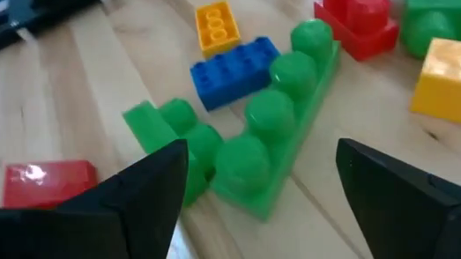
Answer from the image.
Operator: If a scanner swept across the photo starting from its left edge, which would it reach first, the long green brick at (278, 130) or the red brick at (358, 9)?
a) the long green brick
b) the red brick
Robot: a
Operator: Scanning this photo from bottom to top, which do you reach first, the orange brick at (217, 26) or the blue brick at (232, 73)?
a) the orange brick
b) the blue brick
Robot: b
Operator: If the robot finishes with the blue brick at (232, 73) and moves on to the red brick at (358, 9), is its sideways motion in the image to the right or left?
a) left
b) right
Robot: b
